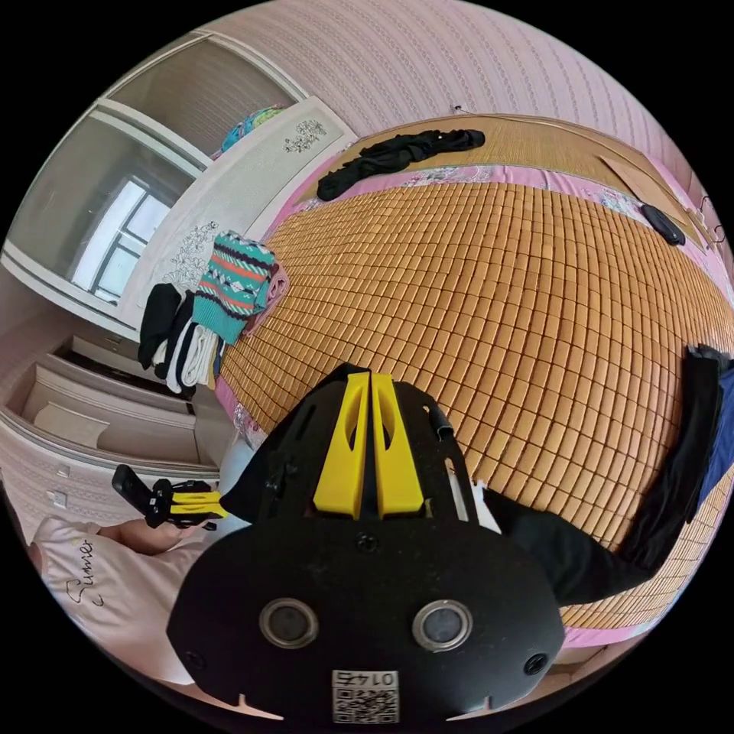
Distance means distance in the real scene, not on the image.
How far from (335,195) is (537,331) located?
0.839 metres

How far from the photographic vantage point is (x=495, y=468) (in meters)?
0.232

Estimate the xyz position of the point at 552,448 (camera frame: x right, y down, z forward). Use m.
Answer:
(0.232, 0.095, 0.201)

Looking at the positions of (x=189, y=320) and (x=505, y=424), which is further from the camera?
(x=189, y=320)

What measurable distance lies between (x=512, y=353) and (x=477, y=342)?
0.183 feet

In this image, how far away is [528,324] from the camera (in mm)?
263

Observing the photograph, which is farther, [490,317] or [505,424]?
[490,317]

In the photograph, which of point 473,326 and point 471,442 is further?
point 473,326

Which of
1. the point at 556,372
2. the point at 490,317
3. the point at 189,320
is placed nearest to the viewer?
the point at 556,372

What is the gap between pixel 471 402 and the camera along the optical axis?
10.95 inches

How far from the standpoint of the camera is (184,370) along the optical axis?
549 millimetres

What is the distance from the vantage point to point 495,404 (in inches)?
10.22

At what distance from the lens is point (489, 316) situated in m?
0.297

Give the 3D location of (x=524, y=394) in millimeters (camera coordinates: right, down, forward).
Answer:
(210, 30, 242)

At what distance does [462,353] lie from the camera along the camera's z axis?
306 millimetres

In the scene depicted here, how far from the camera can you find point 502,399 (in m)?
0.256

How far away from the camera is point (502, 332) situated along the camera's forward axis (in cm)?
28.1

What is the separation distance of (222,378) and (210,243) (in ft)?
2.081

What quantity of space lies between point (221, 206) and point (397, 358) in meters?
1.076

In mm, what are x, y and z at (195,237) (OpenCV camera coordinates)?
(-769, -599, 647)

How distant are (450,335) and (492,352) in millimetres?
71

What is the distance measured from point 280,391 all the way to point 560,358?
53.7 centimetres

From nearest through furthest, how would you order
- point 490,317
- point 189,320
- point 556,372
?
point 556,372 → point 490,317 → point 189,320
